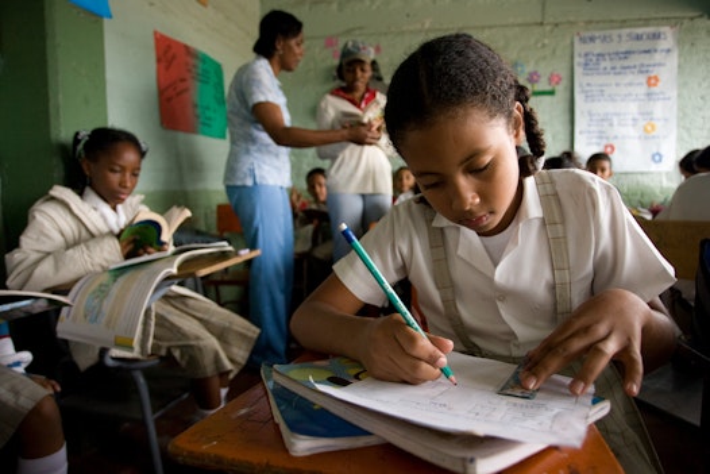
Operator: Measure the straight-line distance from the book page near (478, 404) to the white school shirt near (523, 265). (in m) Digits only.
Robot: 0.270
Operator: Is it the white school shirt near (523, 265) or the book page near (478, 404) that's closer to the camera?
Robot: book page
